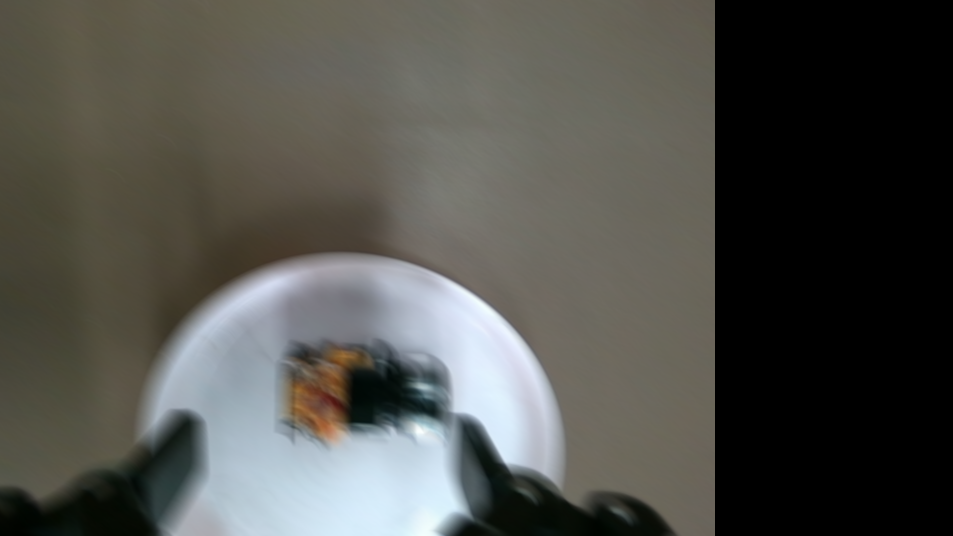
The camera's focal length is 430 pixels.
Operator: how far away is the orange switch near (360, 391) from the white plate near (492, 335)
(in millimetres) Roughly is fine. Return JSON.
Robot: {"estimate_mm": 62}
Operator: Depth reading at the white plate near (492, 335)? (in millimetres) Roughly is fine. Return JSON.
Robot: {"estimate_mm": 188}
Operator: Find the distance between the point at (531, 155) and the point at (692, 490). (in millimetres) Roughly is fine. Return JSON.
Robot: {"estimate_mm": 186}
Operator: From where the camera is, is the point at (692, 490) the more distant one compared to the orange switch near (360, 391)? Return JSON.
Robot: {"estimate": true}
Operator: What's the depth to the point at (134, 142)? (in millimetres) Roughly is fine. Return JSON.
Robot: {"estimate_mm": 188}
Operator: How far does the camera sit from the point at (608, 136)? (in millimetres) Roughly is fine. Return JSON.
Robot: {"estimate_mm": 187}
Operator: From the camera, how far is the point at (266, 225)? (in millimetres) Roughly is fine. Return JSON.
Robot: {"estimate_mm": 194}
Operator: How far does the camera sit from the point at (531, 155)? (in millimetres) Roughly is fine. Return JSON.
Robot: {"estimate_mm": 189}
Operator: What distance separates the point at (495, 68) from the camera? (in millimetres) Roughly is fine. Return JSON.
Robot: {"estimate_mm": 183}
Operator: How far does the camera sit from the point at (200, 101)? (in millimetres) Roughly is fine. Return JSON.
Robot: {"estimate_mm": 186}
